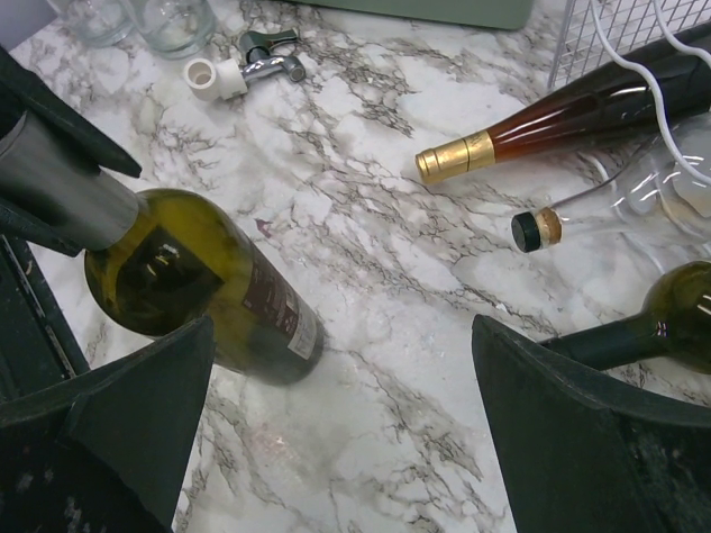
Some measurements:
- Quick one: depth of the point at (295, 166) (centimeters)?
= 45.1
- Between the point at (193, 252) and the point at (592, 457), which is nearer the lens?
= point at (592, 457)
- Which sits further from the lens, the point at (313, 310) or the point at (440, 473)?
= point at (313, 310)
- Judging from the image, how far is the point at (573, 161) from the point at (440, 473) (centimeters)?
= 29.0
- At what distance from the camera does the point at (573, 161) appear (centimeters)?
= 39.3
- Give the depth of the point at (434, 364) relative to the camera. (Unit: centimeters)
= 34.9
